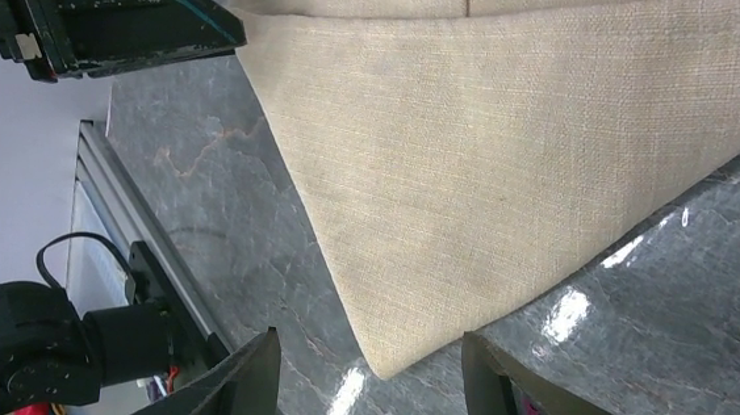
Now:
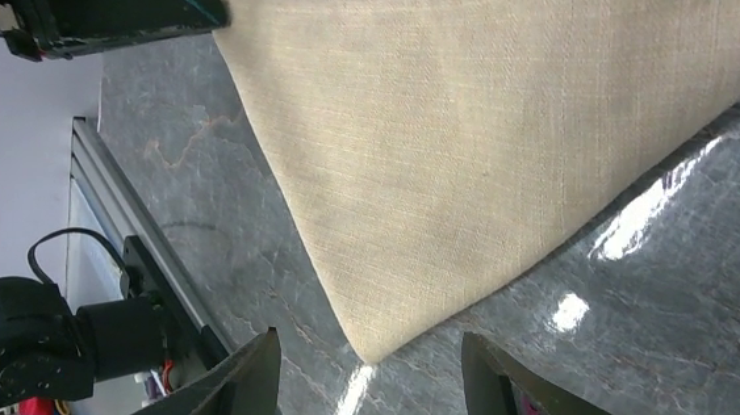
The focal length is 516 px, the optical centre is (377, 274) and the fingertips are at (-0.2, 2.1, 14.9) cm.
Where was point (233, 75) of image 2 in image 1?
[254, 89]
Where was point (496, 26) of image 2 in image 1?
[519, 60]
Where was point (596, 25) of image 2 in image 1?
[619, 67]
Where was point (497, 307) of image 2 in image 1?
[511, 330]
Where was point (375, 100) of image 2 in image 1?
[394, 122]
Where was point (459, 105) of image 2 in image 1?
[478, 131]
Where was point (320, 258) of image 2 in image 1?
[339, 273]
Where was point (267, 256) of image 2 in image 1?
[279, 268]
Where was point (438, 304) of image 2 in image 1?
[452, 321]
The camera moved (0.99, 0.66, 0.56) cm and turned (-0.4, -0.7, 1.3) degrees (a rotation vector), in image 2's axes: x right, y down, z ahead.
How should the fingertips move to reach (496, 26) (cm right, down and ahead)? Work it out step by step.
Match in image 1: (519, 60)
Lens distortion: small
Without the rotation = (519, 60) rotated by (0.4, 0.7, -1.3) degrees = (521, 52)
Shift in y = 52 - 26 = 26 px
Pixels from centre = 52 - 274 = -222 px
Depth = (focal length * move down - pixels from centre * move ahead) / shift = (516 * 0.66 - (-222) * 0.56) / 26 = (340.56 - (-124.32)) / 26 = 464.88 / 26 = 17.9 cm
Right of the camera = (x - centre x) * depth / focal length = (496 - 377) * 17.9 / 516 = 4.1 cm
Down from the camera = (y - centre y) * depth / focal length = (26 - 274) * 17.9 / 516 = -8.6 cm
Offset = (right, down, depth) - fingertips = (4.1, -8.6, 17.9) - (-0.2, 2.1, 14.9) = (4.3, -10.7, 3.0) cm
Would closing now pinch that exact spot? no
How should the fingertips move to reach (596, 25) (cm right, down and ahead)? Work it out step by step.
Match in image 1: (619, 67)
Lens distortion: small
Without the rotation = (619, 67) rotated by (0.4, 0.7, -1.3) degrees = (623, 56)
Shift in y = 56 - 25 = 31 px
Pixels from centre = 56 - 274 = -218 px
Depth = (focal length * move down - pixels from centre * move ahead) / shift = (516 * 0.66 - (-218) * 0.56) / 31 = (340.56 - (-122.08)) / 31 = 462.64 / 31 = 14.9 cm
Right of the camera = (x - centre x) * depth / focal length = (596 - 377) * 14.9 / 516 = 6.3 cm
Down from the camera = (y - centre y) * depth / focal length = (25 - 274) * 14.9 / 516 = -7.2 cm
Offset = (right, down, depth) - fingertips = (6.3, -7.2, 14.9) - (-0.2, 2.1, 14.9) = (6.5, -9.3, 0.0) cm
Would closing now pinch that exact spot? no
